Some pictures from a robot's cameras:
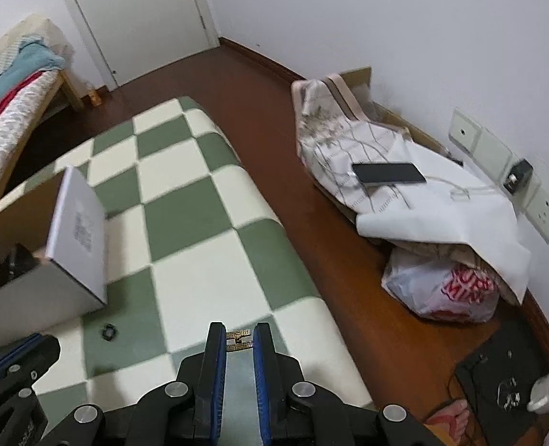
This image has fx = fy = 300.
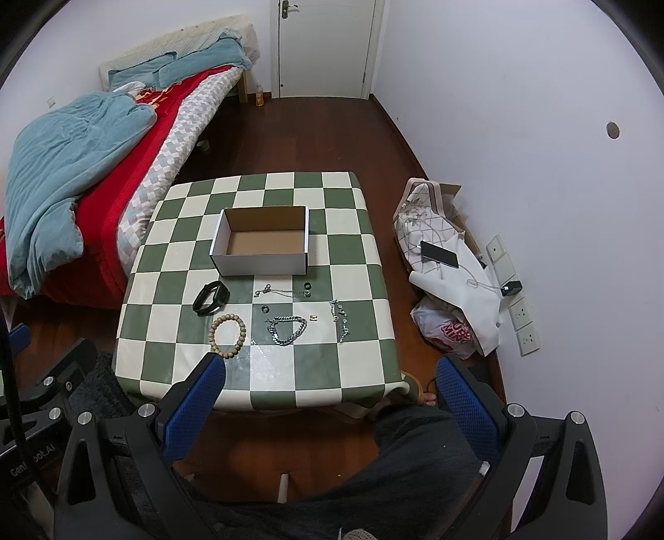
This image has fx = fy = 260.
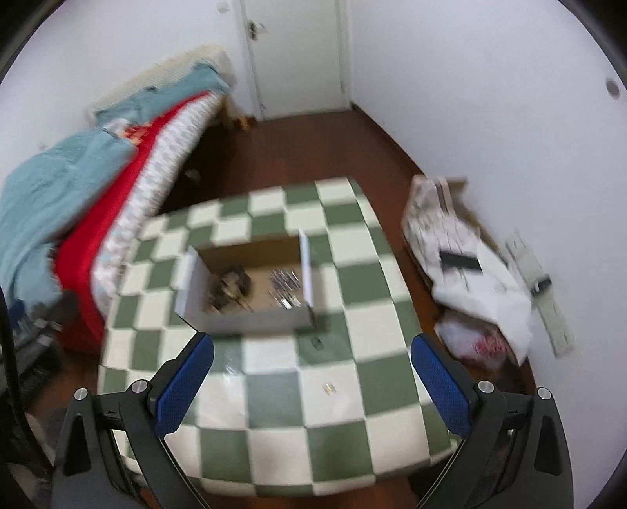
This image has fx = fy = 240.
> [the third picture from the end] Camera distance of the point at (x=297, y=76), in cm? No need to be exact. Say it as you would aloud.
one hundred twenty-six centimetres
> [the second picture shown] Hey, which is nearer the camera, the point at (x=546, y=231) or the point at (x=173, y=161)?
the point at (x=546, y=231)
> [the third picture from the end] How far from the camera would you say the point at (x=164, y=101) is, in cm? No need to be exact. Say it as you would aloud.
one hundred forty-nine centimetres
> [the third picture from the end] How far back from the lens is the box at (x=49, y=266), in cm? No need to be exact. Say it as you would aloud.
fifteen centimetres
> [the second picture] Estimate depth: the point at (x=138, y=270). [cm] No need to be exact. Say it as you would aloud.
forty-seven centimetres
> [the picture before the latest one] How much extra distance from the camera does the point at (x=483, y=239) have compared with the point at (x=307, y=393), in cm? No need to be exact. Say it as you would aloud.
forty-nine centimetres
